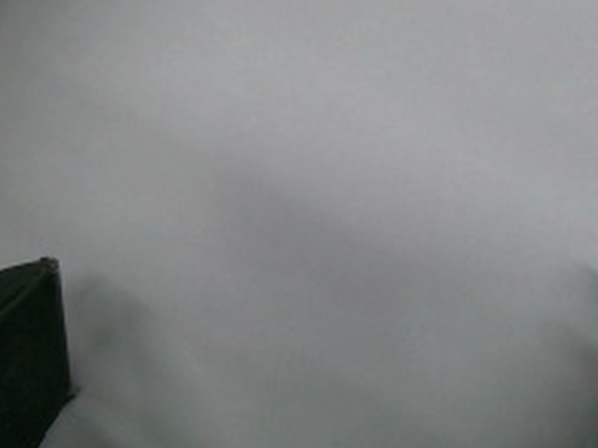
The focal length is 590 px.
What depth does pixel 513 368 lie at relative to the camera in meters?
0.11

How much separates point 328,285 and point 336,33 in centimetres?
6.5

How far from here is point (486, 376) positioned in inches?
4.26

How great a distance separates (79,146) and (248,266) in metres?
0.05

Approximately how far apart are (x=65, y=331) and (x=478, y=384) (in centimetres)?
7.4

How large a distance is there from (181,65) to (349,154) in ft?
0.15

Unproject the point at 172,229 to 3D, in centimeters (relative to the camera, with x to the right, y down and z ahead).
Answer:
(-2.6, 0.1, 12.1)

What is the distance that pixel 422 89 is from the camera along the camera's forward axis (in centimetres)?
13.6

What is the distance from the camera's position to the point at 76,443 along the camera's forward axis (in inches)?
3.44

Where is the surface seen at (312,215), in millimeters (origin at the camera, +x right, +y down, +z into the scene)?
(3, -2, 122)

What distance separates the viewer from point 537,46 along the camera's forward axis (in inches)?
5.58

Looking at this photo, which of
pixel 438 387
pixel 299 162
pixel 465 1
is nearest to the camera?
pixel 438 387

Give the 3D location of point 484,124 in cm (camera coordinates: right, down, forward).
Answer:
(4.1, -2.2, 13.2)

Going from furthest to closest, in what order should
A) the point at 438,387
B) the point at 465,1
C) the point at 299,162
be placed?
the point at 465,1 → the point at 299,162 → the point at 438,387

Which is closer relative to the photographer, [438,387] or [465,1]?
[438,387]

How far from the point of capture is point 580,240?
12.0cm

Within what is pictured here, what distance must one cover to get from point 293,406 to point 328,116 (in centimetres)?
6.4

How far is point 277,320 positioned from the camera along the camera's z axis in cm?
11.3

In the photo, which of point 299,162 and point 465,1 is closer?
point 299,162

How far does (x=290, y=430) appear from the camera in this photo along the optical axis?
10.4 centimetres

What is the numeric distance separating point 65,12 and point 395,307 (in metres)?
0.11

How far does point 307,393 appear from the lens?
10.7cm

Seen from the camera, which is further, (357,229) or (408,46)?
(408,46)
